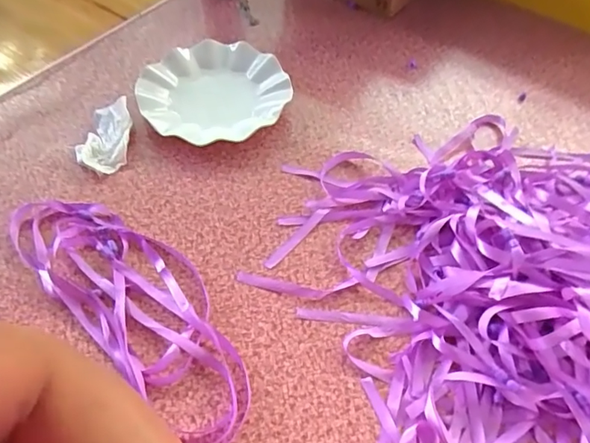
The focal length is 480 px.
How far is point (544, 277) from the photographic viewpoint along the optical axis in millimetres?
425

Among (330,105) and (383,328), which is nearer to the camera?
(383,328)

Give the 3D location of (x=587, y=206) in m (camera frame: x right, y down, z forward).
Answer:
(0.298, -0.015, 0.486)

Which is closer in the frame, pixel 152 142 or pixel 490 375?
pixel 490 375

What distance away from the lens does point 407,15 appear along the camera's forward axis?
69.6cm

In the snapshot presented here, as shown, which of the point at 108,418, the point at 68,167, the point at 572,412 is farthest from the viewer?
the point at 68,167

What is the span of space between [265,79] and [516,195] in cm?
33.2

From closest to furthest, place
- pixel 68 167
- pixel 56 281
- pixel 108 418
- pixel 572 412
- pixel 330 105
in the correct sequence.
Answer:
pixel 108 418 < pixel 572 412 < pixel 56 281 < pixel 68 167 < pixel 330 105

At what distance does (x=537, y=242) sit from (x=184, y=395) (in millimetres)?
337

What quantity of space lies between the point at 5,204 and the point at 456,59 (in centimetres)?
59.0

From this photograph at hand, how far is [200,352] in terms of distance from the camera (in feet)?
1.38

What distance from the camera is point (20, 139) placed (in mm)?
575

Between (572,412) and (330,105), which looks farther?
(330,105)

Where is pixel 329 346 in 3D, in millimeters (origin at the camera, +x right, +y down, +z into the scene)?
(31, 113, 433)

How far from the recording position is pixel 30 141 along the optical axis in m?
0.57

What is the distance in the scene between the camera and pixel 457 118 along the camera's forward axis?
597 millimetres

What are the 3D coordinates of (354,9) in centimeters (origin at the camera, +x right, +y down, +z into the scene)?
(8.8, -31.4, 70.7)

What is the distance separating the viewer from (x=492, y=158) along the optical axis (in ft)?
1.76

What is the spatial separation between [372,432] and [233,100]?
1.365 ft

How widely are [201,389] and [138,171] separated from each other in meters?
0.27

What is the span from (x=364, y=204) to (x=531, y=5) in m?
0.45

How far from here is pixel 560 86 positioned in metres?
0.62

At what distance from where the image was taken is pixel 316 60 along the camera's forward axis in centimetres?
65.7
